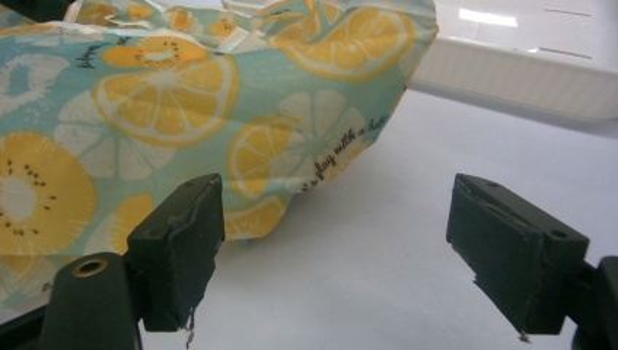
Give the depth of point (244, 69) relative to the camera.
Depth: 4.6 inches.
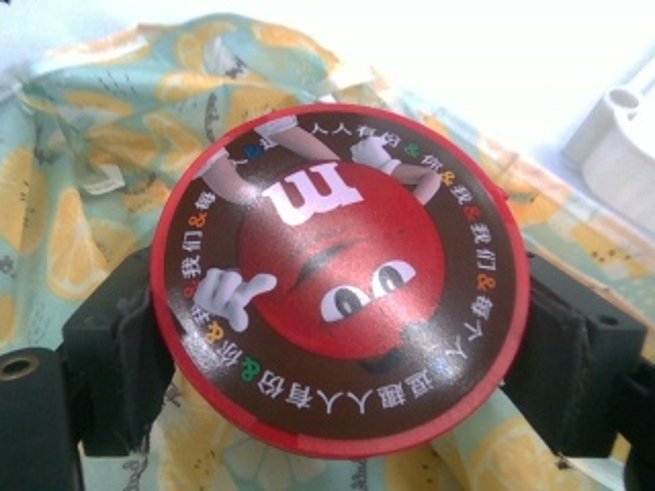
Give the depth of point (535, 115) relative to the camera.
Depth: 10.0 inches.
